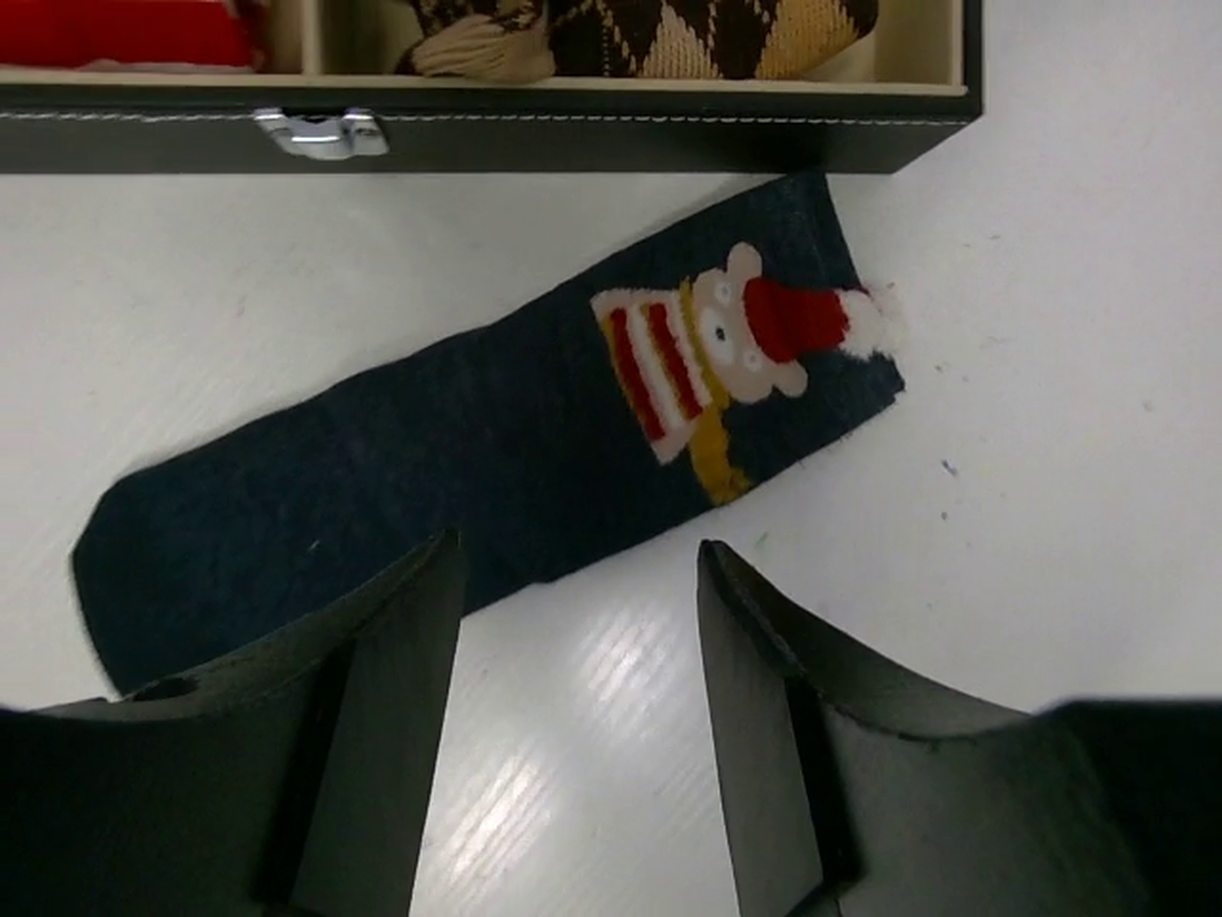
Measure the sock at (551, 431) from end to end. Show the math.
True size ≈ 24.4 cm
Opposite edges: (95, 642), (859, 290)
Size in pixels = √((859 - 95)² + (642 - 290)²) = 841 px
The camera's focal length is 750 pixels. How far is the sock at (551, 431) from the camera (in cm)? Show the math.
Distance from the camera = focal length · true size / size in pixels = 750 · 24.4 / 841 = 21.8 cm
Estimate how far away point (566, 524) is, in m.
0.224
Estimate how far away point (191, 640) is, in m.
0.215
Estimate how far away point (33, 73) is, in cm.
16.7
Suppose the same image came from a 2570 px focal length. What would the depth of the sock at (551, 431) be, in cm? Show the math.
Distance from the camera = focal length · true size / size in pixels = 2570 · 24.4 / 841 = 74.6 cm
